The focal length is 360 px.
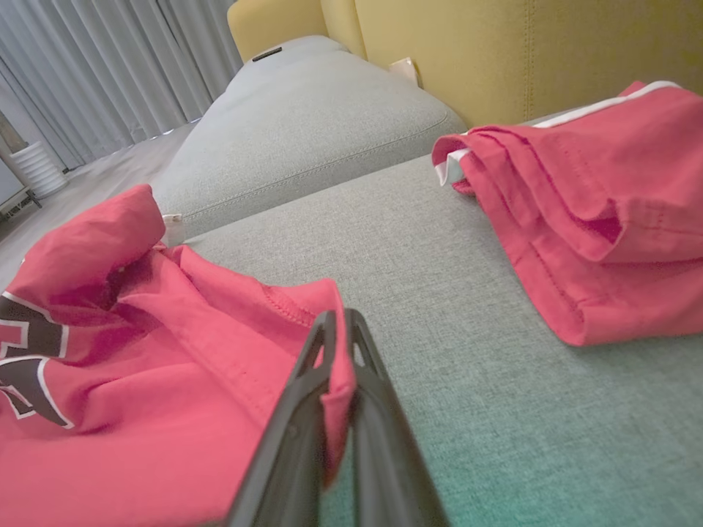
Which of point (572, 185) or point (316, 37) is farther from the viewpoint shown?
point (316, 37)

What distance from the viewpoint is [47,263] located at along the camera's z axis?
0.189 meters

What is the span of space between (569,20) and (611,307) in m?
0.419

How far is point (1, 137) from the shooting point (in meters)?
2.625

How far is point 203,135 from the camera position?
0.788 m

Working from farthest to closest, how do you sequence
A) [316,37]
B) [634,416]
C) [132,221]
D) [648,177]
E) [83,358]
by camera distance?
1. [316,37]
2. [132,221]
3. [83,358]
4. [648,177]
5. [634,416]

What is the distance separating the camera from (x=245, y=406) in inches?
4.95

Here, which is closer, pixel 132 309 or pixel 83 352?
pixel 83 352

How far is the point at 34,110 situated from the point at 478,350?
14.469ft

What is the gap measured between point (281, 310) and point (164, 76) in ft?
12.625

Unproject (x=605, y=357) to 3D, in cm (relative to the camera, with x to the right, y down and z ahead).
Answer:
(9.5, 3.5, 13.4)

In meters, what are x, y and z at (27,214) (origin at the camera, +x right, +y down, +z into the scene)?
(-2.366, -0.368, 2.501)

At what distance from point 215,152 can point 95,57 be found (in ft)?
11.364

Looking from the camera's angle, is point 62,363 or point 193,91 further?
point 193,91

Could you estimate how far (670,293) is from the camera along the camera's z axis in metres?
0.126

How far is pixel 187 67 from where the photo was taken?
10.473 feet

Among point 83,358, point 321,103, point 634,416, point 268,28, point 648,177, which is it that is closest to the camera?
point 634,416

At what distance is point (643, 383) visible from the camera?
12.4cm

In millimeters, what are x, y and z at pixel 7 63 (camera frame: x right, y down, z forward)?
(-2914, -1713, 2920)

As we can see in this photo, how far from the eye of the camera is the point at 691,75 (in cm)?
45.1

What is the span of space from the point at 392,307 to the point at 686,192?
4.78 inches

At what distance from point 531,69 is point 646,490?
47.4 cm

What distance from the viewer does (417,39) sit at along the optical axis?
741 mm
